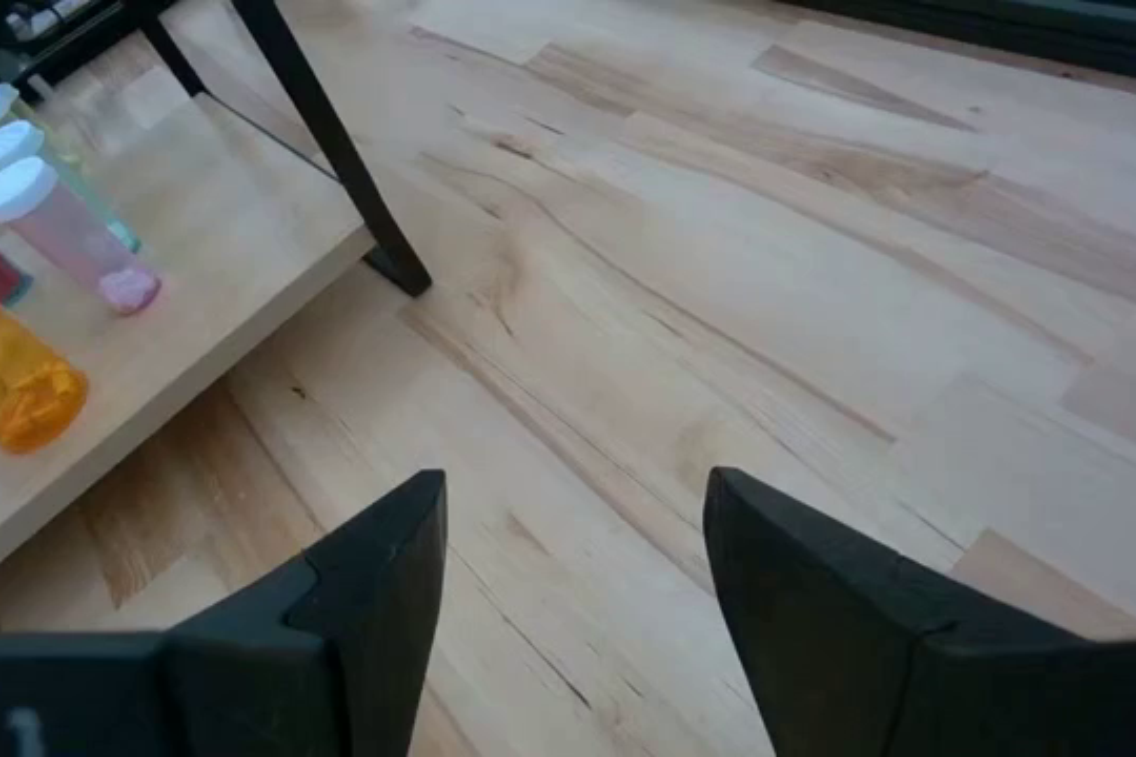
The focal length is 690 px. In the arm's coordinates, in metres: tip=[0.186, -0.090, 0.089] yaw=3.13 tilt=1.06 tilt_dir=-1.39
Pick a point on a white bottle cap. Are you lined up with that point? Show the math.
White bottle cap: pixel (13, 192)
Going straight down, the gripper lands at: (671, 670)
Offset right in the image ≈ -0.187 m
Offset up in the image ≈ 0.144 m
Image right, in the arm's axes = (cos(yaw), sin(yaw)) = (cos(3.13), sin(3.13)) = (-1.000, 0.012)
Image up, in the arm's axes = (-sin(yaw), cos(yaw)) = (-0.012, -1.000)
Move = offset right × image right + offset up × image up = -0.187 × (-1.000, 0.012) + 0.144 × (-0.012, -1.000) = (0.185, -0.146) m
Goal = tip + move = (0.186, -0.090) + (0.185, -0.146) = (0.371, -0.236) m
Distance to move = √(0.185² + (-0.146)²) = 0.236 m
Lined up (within 0.02 m)? 0.236 ≥ 0.02, so no
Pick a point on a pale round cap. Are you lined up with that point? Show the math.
Pale round cap: pixel (13, 144)
Going straight down, the gripper lands at: (671, 670)
Offset right in the image ≈ -0.204 m
Offset up in the image ≈ 0.178 m
Image right, in the arm's axes = (cos(yaw), sin(yaw)) = (cos(3.13), sin(3.13)) = (-1.000, 0.012)
Image up, in the arm's axes = (-sin(yaw), cos(yaw)) = (-0.012, -1.000)
Move = offset right × image right + offset up × image up = -0.204 × (-1.000, 0.012) + 0.178 × (-0.012, -1.000) = (0.202, -0.180) m
Goal = tip + move = (0.186, -0.090) + (0.202, -0.180) = (0.388, -0.270) m
Distance to move = √(0.202² + (-0.180)²) = 0.271 m
Lined up (within 0.02 m)? 0.271 ≥ 0.02, so no
